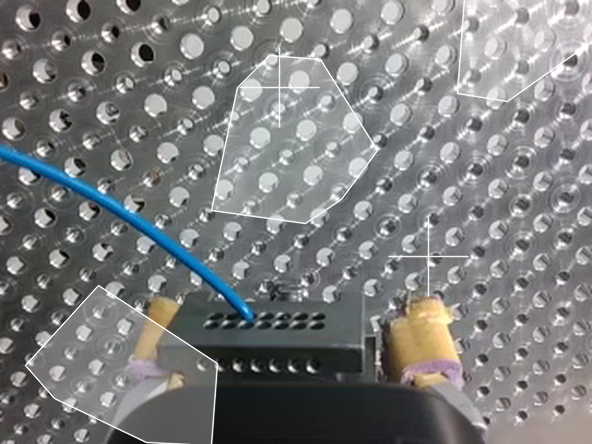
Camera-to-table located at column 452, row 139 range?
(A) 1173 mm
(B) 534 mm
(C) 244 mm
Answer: (C)
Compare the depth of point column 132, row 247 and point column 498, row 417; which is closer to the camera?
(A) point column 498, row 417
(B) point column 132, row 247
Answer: (B)
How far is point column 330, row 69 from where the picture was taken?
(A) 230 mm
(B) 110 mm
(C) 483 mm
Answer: (A)
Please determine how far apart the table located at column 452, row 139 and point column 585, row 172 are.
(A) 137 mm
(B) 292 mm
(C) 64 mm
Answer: (C)
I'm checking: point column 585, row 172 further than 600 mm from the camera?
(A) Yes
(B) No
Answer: (B)
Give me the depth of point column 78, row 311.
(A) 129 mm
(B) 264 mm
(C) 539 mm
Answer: (B)
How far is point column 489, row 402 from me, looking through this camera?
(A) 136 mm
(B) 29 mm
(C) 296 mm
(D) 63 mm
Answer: (C)
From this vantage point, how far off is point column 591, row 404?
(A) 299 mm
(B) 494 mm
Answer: (A)
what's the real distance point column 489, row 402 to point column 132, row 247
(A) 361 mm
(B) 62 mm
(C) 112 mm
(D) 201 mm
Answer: (D)
